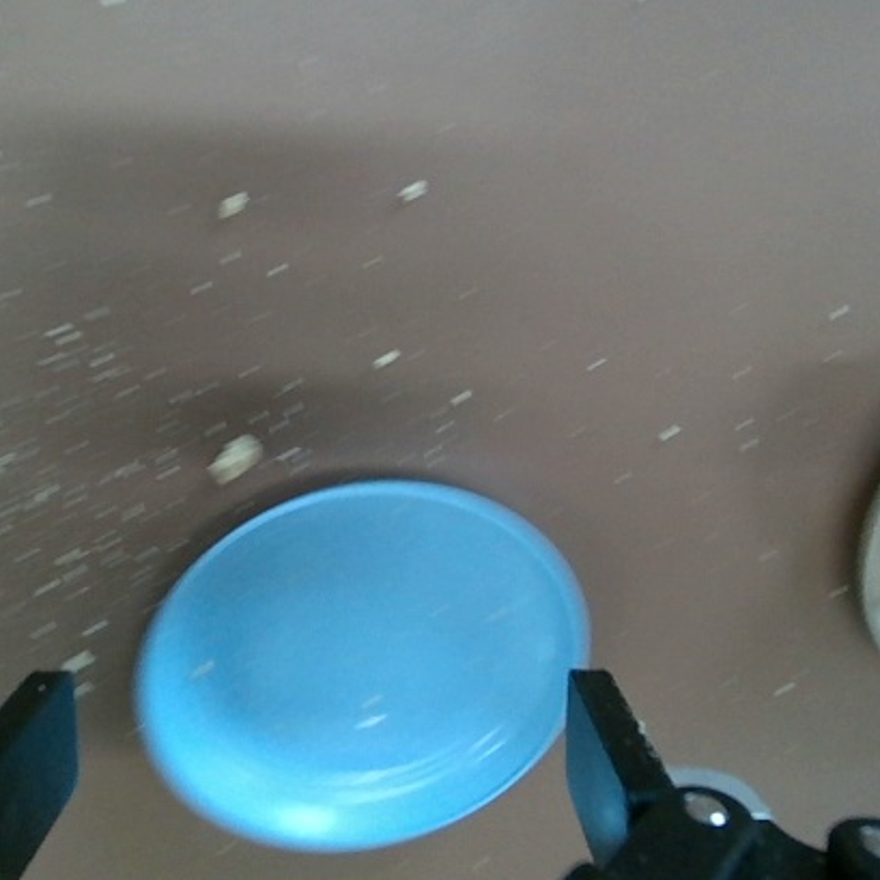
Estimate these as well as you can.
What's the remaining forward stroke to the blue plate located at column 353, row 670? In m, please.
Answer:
Around 0.221 m forward.
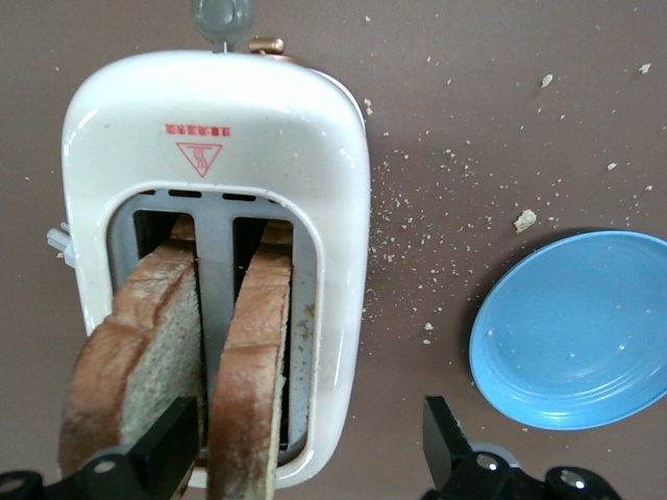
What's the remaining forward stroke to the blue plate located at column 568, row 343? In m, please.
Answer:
Around 0.200 m forward.
